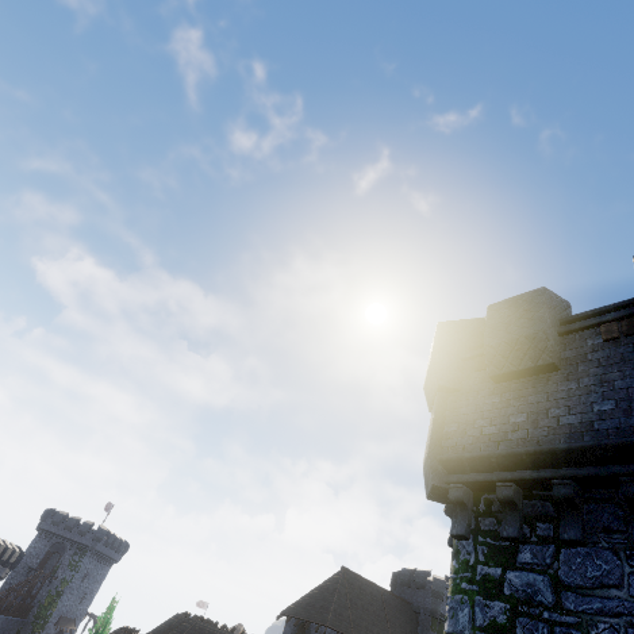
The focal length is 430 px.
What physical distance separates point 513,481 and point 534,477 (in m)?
0.42

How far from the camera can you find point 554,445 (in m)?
7.16

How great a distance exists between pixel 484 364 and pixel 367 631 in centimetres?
4526

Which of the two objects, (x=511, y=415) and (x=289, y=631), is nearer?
(x=511, y=415)

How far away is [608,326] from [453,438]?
365 cm

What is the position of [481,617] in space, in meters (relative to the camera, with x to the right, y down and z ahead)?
(2.64, 4.70, 7.07)

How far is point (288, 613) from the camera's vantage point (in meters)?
45.3

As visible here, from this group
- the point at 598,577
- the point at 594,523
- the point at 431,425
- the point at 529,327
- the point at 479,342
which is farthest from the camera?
the point at 479,342

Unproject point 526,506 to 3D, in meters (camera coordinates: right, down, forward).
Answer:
(3.64, 3.23, 7.51)

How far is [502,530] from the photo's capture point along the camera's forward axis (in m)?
7.41

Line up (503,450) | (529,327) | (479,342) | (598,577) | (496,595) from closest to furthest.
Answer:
(598,577)
(496,595)
(503,450)
(529,327)
(479,342)

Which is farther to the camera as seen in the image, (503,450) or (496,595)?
(503,450)

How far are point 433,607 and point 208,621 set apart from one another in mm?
24274

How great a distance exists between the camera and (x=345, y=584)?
46.2 meters

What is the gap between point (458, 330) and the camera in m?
10.5

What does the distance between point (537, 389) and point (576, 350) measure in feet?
3.40

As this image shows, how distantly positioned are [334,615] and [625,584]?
143 ft

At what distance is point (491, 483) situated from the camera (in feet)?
25.8

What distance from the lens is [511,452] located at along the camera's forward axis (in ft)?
25.2

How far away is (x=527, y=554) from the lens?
278 inches

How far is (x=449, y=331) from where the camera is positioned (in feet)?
34.4

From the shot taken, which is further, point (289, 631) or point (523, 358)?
point (289, 631)

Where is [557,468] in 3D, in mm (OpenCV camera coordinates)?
(4000, 2479, 7119)
